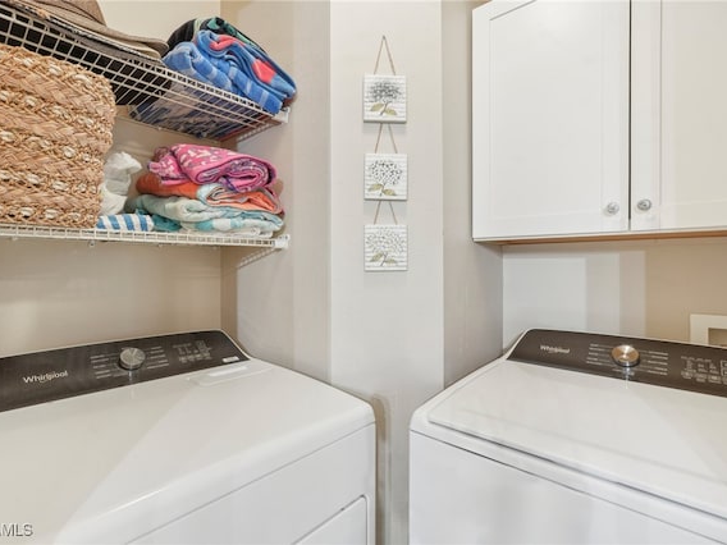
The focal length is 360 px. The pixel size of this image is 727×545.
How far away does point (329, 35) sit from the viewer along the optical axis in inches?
46.6

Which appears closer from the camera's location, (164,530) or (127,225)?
(164,530)

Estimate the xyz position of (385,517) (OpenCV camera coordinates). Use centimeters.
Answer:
(7, 82, 122)

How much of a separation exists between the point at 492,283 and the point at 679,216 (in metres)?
0.66

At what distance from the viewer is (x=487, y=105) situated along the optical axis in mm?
1326

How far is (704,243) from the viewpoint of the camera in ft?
4.09

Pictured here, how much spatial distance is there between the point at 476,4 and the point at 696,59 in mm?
772

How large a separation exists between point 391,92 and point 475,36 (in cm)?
44

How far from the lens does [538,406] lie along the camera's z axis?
929 mm

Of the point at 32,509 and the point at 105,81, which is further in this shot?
the point at 105,81

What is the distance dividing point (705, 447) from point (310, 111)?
1.32 metres

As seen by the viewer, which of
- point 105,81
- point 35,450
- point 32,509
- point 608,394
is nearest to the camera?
point 32,509

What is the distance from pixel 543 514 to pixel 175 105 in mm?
1475

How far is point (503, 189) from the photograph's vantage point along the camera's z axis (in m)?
1.31

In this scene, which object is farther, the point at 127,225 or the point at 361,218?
the point at 361,218

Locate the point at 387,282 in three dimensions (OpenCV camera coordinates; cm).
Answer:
(8, 3, 122)

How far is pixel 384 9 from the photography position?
3.96ft

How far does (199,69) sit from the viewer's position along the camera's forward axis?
1.06 meters

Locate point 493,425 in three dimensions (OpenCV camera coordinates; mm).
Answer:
(290, 344, 828)

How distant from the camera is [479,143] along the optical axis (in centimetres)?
136

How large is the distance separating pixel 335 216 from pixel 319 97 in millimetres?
407

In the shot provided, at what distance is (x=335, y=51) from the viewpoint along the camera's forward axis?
3.89 feet

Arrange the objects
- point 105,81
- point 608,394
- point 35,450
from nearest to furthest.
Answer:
1. point 35,450
2. point 105,81
3. point 608,394
